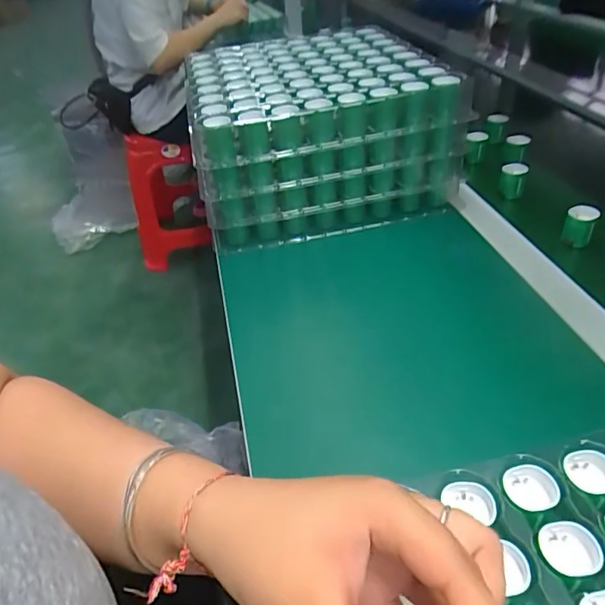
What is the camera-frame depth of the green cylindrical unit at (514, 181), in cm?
61.4
